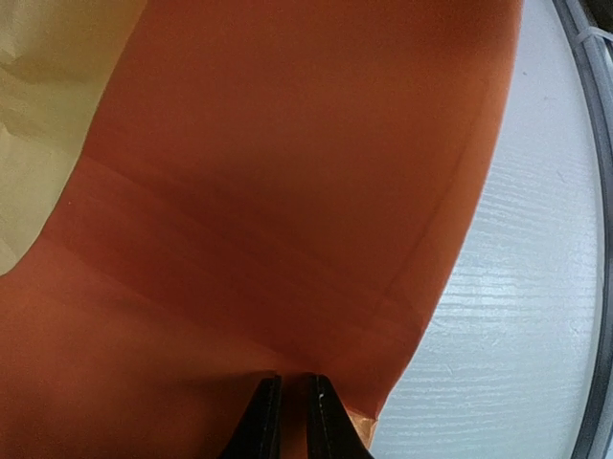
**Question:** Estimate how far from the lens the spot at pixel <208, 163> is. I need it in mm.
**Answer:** The z-distance from the camera to the spot at pixel <208, 163> is 105 mm.

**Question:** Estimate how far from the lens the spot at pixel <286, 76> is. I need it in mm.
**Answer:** The z-distance from the camera to the spot at pixel <286, 76> is 110 mm.

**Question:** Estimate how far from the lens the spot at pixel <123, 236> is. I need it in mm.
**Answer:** The z-distance from the camera to the spot at pixel <123, 236> is 102 mm.

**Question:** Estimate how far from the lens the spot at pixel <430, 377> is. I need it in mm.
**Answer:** The z-distance from the camera to the spot at pixel <430, 377> is 95 mm.

